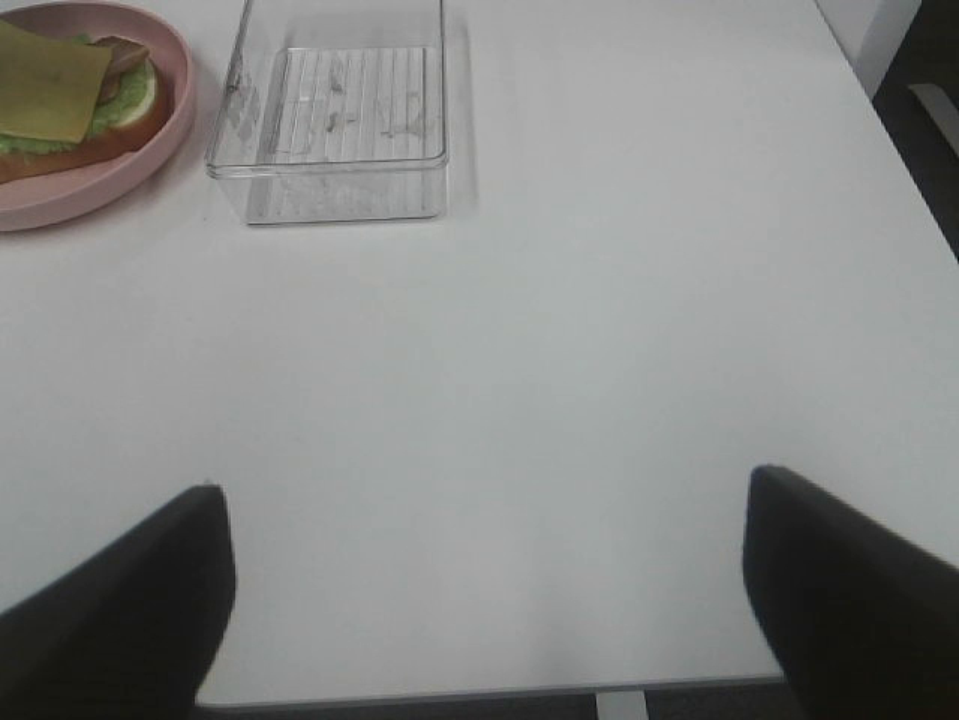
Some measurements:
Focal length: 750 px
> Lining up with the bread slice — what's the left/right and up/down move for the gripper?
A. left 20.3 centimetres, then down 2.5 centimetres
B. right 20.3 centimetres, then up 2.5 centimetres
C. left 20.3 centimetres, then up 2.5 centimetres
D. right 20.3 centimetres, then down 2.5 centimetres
C. left 20.3 centimetres, then up 2.5 centimetres
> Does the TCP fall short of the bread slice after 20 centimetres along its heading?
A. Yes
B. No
A. Yes
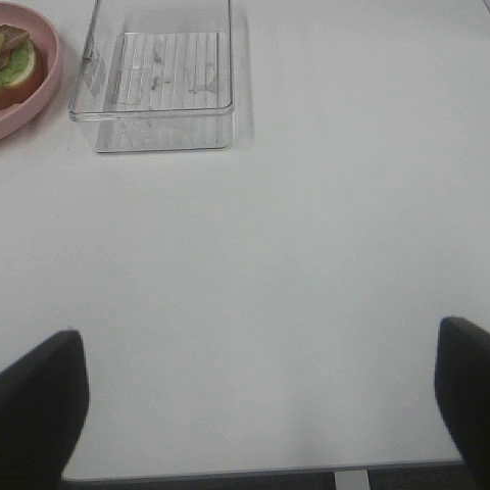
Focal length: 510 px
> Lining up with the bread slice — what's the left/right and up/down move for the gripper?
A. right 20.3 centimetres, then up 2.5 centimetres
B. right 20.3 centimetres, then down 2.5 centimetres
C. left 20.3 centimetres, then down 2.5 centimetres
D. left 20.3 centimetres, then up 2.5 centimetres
D. left 20.3 centimetres, then up 2.5 centimetres
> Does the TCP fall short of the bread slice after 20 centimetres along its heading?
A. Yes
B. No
A. Yes
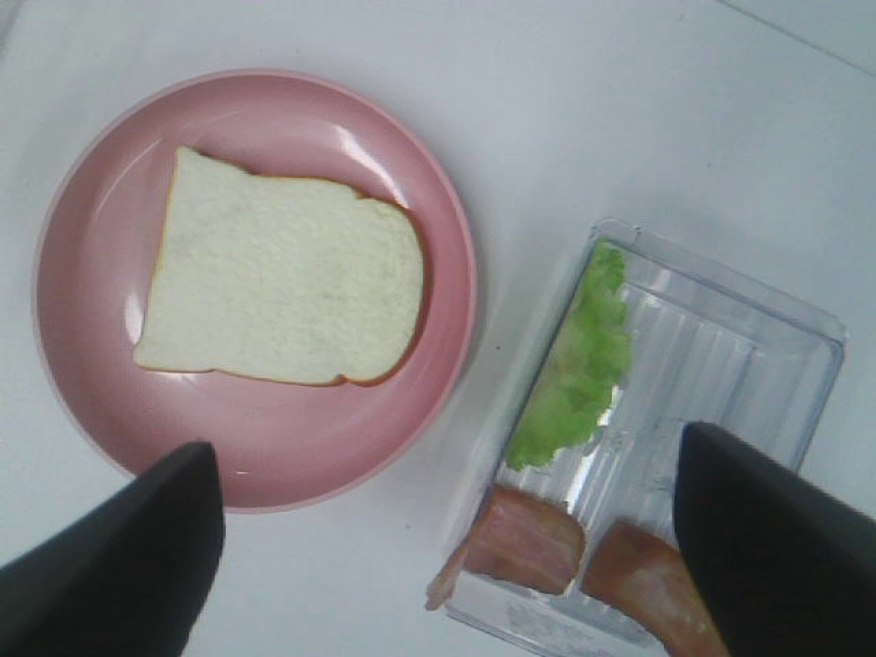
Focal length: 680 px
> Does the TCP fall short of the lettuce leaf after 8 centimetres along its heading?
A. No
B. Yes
B. Yes
